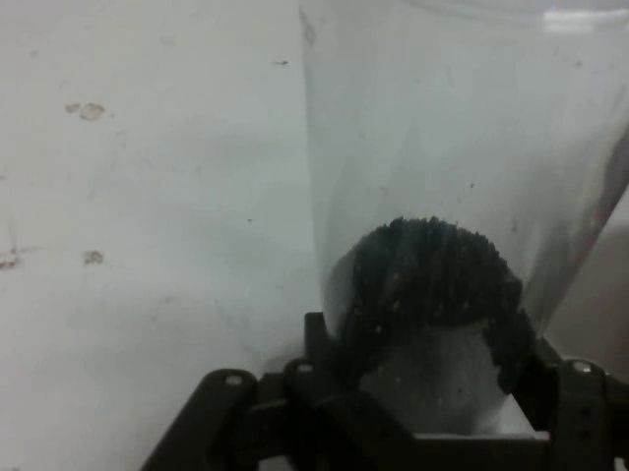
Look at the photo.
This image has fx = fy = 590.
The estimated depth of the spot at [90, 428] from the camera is 20.4 centimeters.
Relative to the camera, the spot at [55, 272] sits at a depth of 24.3 centimeters.
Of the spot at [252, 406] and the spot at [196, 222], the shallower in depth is the spot at [252, 406].
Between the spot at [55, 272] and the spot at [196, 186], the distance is 6.9 centimeters.
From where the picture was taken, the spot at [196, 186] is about 27.2 centimeters away.
